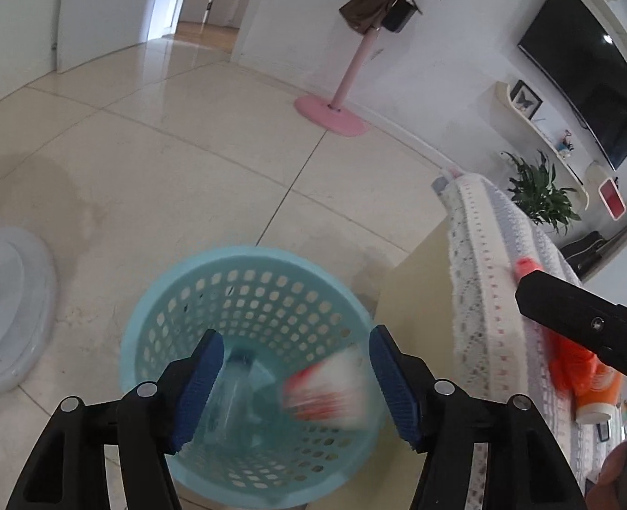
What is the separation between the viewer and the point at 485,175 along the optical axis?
1.462 metres

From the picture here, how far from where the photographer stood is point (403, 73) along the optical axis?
4.033 ft

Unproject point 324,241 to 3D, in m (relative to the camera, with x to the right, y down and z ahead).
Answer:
(0.030, -0.035, 0.752)

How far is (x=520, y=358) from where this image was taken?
182mm

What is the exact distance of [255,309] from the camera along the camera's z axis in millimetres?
381

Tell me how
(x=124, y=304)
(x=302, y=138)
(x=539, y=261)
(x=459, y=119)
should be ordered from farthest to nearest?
(x=459, y=119)
(x=302, y=138)
(x=124, y=304)
(x=539, y=261)

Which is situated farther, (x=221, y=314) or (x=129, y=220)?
(x=129, y=220)

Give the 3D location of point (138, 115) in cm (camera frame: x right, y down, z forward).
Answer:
(-61.6, -50.6, 78.4)

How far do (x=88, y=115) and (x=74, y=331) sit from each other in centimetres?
82.5

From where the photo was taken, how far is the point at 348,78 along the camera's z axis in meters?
1.141

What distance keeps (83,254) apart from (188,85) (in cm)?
96.3

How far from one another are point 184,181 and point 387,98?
3.960 feet

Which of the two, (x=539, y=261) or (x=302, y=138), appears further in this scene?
(x=302, y=138)

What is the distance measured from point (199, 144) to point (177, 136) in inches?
3.26

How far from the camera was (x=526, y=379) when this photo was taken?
0.171 m

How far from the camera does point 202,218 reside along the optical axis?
2.095ft

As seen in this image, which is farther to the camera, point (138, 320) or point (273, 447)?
point (273, 447)

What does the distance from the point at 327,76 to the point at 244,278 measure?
144.6 cm

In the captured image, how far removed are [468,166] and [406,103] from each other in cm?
52.1

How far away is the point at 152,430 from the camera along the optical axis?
5.8cm

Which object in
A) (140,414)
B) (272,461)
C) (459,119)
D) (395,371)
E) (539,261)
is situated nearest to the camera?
(140,414)

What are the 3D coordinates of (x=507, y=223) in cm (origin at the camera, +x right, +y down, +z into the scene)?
(27.2, -4.5, 33.0)

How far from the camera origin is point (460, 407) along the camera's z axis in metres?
0.067
